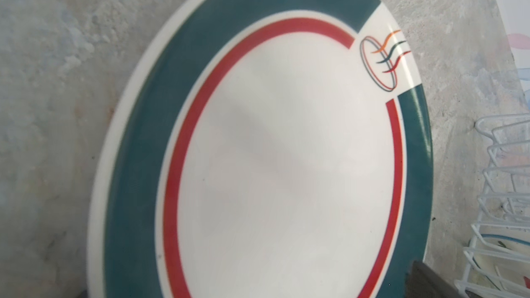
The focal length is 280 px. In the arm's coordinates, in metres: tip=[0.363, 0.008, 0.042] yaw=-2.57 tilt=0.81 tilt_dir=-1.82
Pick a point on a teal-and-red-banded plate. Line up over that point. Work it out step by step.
Teal-and-red-banded plate: pixel (263, 193)
Spot straight below the gripper: (232, 255)
Gap right in the picture ≈ 0.015 m
Gap up in the picture ≈ 0.021 m
Picture right, in the arm's axes = (cos(yaw), sin(yaw)) = (cos(-2.57), sin(-2.57)) = (-0.841, -0.541)
Picture up, in the arm's axes = (-sin(yaw), cos(yaw)) = (0.541, -0.841)
Move = gap right · picture right + gap up · picture up = 0.015 · (-0.841, -0.541) + 0.021 · (0.541, -0.841) = (-0.001, -0.026) m
Goal = tip + move = (0.363, 0.008) + (-0.001, -0.026) = (0.362, -0.018) m
Length of the move = √((-0.001)² + (-0.026)²) = 0.026 m
Lined up already (within 0.02 m)? 0.026 ≥ 0.02, so no
